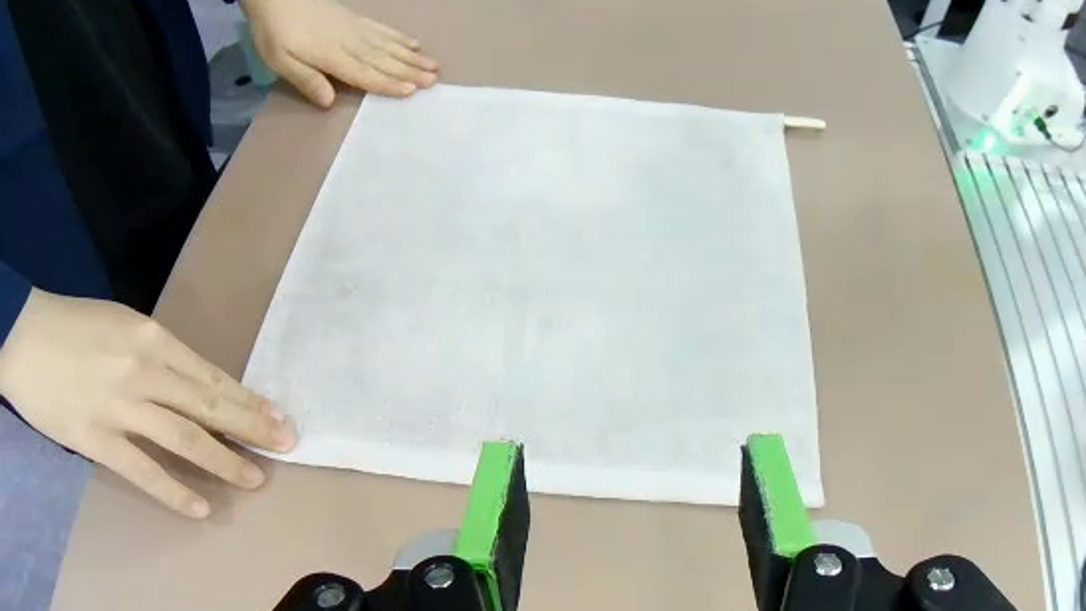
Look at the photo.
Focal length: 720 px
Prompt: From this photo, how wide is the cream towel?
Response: Around 35.8cm across.

